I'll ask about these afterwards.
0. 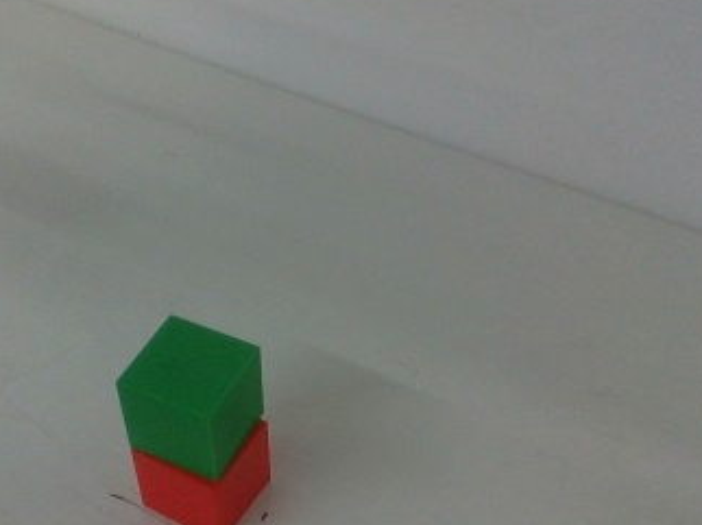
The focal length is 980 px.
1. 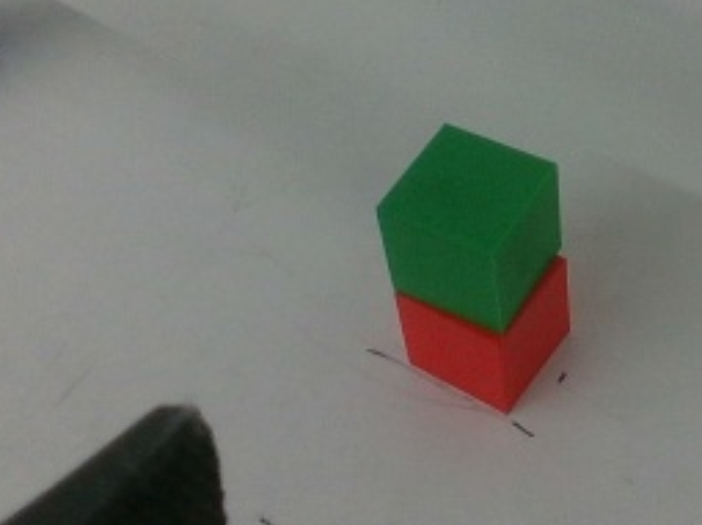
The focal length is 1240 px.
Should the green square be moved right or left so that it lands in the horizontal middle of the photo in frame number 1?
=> left
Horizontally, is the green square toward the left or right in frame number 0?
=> left
